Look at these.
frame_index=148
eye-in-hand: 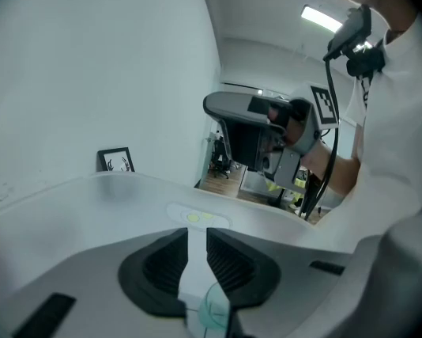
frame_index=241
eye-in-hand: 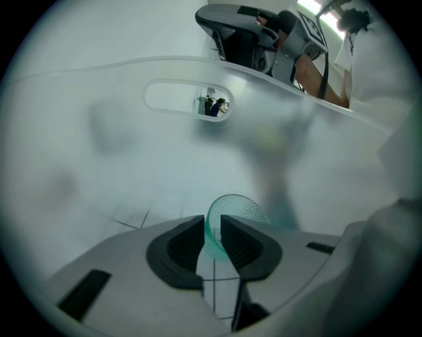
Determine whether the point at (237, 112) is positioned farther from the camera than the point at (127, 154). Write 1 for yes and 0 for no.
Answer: 0
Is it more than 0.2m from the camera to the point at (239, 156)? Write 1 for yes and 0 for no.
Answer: 0
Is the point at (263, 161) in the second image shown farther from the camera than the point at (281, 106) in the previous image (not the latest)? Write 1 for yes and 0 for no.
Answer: 0
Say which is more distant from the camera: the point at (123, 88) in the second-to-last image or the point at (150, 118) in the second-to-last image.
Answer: point at (150, 118) in the second-to-last image
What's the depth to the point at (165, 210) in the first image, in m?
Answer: 0.140
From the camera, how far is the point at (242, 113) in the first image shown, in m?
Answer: 0.140
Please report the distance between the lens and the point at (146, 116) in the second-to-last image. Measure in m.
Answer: 0.581
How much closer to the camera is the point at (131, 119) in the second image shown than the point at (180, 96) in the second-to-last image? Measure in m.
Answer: 0.788
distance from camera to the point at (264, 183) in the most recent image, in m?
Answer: 0.115
